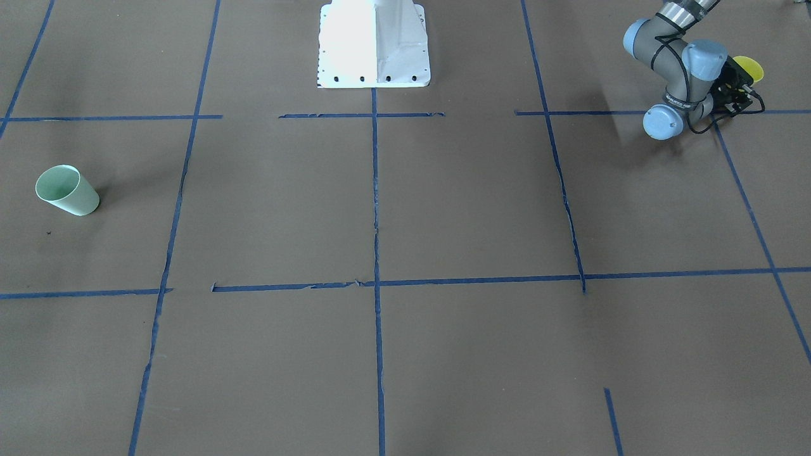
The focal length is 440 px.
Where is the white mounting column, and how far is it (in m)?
(363, 44), 0.997 m
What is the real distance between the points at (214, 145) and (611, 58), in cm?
97.8
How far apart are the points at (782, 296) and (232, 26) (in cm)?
135.1
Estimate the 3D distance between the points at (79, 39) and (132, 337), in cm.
77.2
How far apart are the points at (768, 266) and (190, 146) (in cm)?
122.8
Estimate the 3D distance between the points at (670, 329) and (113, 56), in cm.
134.1
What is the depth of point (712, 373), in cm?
79.0
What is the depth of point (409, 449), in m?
0.723
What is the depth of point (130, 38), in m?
1.065
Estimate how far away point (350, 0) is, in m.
0.915
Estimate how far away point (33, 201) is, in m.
0.868
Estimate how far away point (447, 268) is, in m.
0.854
